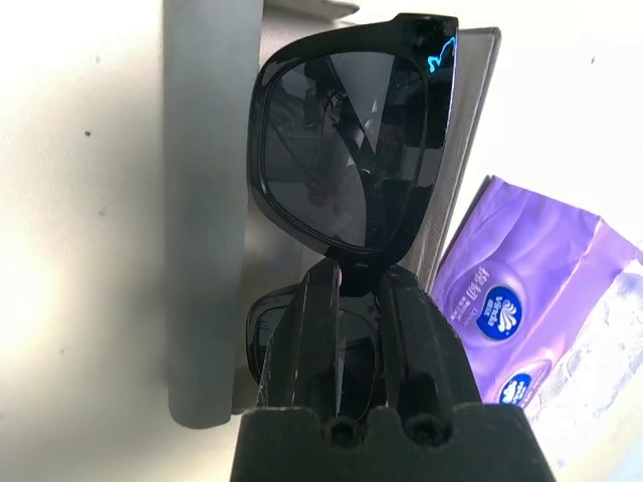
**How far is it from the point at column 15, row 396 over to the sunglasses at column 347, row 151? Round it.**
5 inches

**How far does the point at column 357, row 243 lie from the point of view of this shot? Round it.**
5 inches

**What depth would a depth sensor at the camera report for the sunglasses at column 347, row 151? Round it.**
4 inches

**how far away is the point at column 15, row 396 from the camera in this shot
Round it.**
5 inches

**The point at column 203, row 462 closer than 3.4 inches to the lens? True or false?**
false

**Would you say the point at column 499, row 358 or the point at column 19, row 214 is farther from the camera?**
the point at column 499, row 358

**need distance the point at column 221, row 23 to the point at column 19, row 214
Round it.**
3 inches

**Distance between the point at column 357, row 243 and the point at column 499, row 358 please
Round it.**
5 inches

